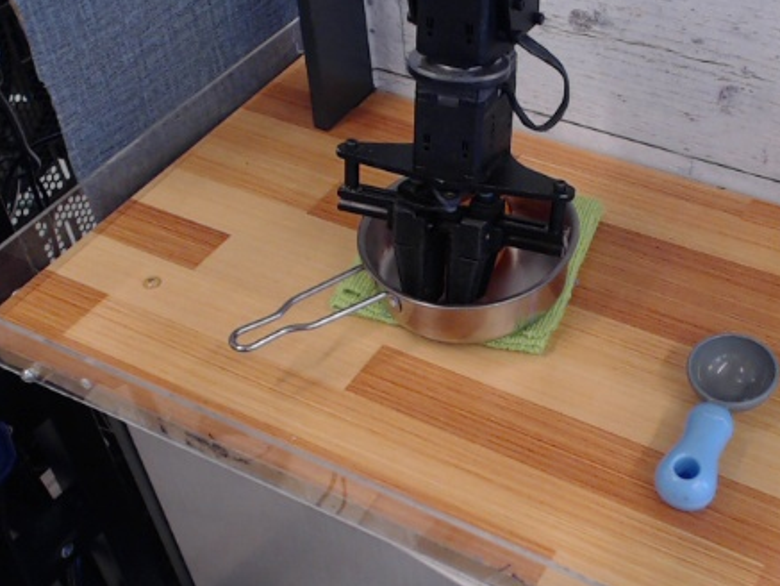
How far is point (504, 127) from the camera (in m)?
0.449
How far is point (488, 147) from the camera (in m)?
0.433
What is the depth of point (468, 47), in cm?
40.4
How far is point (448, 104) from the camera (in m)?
0.418
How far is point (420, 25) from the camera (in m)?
0.406
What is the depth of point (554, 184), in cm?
43.6
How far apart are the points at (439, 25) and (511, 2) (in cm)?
2.8
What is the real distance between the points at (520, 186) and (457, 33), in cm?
6.5
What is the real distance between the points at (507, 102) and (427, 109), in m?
0.040
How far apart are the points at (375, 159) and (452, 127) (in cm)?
4.0
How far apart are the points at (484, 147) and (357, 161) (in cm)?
6.1
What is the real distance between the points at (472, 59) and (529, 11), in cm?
3.2
